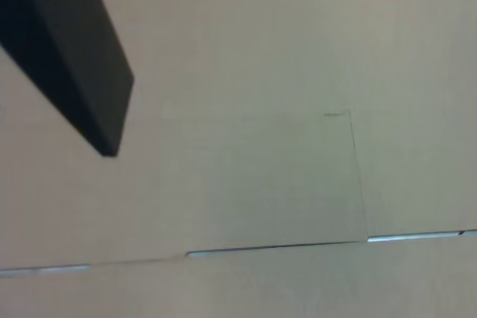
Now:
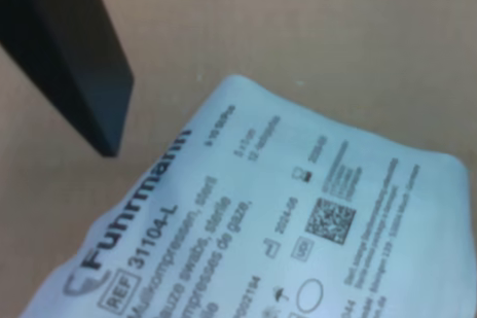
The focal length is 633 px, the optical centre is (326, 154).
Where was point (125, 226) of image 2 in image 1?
out of view
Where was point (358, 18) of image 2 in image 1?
[397, 288]
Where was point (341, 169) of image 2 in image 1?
out of view
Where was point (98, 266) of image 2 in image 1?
out of view
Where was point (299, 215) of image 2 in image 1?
out of view
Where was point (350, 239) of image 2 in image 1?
out of view
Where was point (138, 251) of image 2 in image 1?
out of view
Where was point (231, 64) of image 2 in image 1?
out of view
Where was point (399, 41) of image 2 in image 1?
[426, 307]
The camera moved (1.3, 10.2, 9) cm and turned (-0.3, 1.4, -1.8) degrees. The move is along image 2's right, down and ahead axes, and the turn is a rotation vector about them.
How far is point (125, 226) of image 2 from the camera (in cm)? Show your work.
Same point in image 1: out of view, so can't triangulate
Depth by eye ≈ 12.3 cm
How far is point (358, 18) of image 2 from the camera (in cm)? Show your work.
Same point in image 1: (397, 288)
Lens distortion: small
Corrected for the turn = (397, 288) rotated by (0.3, -1.4, 1.8) degrees = (377, 286)
Disparity in y = 286 - 18 = 268 px
Pixels from centre = 286 - 154 = 132 px
Depth = (focal length * move down - pixels from centre * move ahead) / disparity = (633 * 10.2 - 132 * 9) / 268 = (6456.6 - 1188) / 268 = 5268.6 / 268 = 19.7 cm
